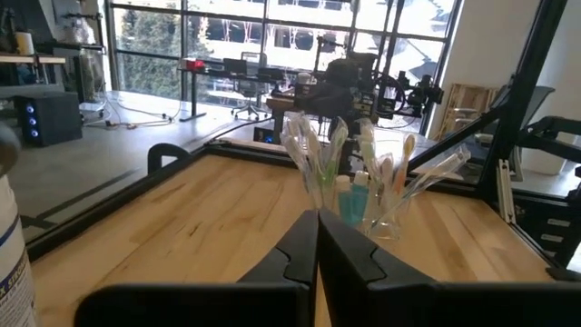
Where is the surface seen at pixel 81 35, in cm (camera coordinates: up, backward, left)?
(175.5, -391.3, 284.5)

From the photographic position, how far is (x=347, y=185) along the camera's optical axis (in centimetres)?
48.7

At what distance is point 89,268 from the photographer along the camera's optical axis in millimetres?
362

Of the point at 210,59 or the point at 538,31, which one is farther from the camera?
the point at 210,59

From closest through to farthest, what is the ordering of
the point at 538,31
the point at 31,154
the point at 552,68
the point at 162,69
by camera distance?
the point at 538,31 → the point at 31,154 → the point at 552,68 → the point at 162,69

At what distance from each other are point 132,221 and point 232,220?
15.9cm

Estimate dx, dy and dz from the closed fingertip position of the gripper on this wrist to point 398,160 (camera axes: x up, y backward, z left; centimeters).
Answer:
(2.8, -35.3, -15.6)

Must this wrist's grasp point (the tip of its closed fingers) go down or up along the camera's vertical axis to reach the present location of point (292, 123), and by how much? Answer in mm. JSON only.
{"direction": "up", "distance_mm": 84}

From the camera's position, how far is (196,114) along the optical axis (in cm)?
468.9

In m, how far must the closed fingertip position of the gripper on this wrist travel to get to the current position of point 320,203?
0.40

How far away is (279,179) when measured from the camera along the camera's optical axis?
69.9 centimetres

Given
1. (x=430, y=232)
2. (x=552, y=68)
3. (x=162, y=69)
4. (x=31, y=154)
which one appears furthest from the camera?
(x=162, y=69)

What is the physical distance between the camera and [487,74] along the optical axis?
11.431ft

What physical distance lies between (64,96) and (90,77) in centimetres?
128.4

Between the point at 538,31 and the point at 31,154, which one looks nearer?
the point at 538,31

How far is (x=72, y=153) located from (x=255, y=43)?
8.770 ft

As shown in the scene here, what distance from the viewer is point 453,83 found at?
142.72 inches

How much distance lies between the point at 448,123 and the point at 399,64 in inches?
38.99

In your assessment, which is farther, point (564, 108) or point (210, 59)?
point (210, 59)

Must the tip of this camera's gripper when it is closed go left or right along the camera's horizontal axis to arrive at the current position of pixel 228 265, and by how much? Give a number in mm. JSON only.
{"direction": "left", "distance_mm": 97}

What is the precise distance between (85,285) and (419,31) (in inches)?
166.79

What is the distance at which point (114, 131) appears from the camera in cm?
373.1

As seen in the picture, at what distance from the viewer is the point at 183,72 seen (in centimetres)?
449.9

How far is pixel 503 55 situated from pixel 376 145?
393.3 cm

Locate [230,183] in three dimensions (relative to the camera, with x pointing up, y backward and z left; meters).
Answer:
(-0.039, -0.645, 0.137)

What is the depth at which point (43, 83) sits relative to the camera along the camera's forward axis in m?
3.35

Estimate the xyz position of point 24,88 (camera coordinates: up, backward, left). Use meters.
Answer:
(0.830, -3.108, 2.869)
